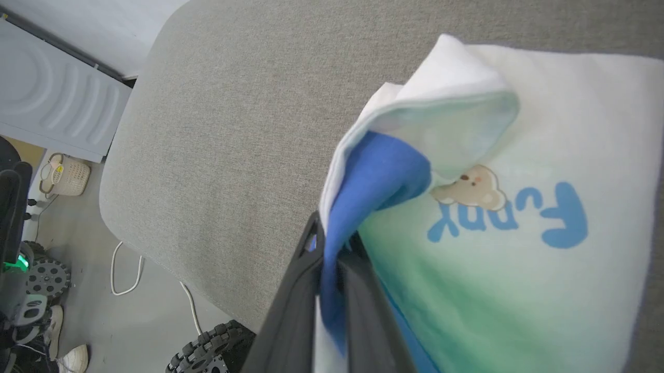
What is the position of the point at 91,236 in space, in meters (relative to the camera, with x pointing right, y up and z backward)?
(-1.267, -0.158, -1.291)

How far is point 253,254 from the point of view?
0.219 m

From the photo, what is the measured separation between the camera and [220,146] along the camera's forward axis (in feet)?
0.903

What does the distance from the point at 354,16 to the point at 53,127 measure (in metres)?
1.592

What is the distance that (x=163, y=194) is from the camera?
0.342m

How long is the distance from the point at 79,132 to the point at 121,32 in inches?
25.02

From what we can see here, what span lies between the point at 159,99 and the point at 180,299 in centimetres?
68.5

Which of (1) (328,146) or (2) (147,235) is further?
(2) (147,235)

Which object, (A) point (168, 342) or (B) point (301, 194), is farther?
(A) point (168, 342)

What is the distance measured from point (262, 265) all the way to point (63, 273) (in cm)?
176.2

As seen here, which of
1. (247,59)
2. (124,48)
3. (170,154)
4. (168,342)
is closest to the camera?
(247,59)

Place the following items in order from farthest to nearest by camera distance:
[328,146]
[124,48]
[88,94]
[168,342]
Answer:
1. [88,94]
2. [124,48]
3. [168,342]
4. [328,146]

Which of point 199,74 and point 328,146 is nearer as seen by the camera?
point 328,146

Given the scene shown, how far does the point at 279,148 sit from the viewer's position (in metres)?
0.223

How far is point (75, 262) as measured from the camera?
52.46 inches

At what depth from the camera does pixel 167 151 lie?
35.2 cm

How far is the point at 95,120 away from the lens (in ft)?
4.088

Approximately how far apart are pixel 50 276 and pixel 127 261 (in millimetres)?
611

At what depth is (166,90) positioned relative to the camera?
1.337ft

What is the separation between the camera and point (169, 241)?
1.057ft

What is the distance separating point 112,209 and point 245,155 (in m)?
0.374

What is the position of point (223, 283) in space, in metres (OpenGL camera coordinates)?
(-0.105, -0.074, -0.242)

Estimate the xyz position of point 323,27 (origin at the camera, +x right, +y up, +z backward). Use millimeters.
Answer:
(-8, 165, -231)
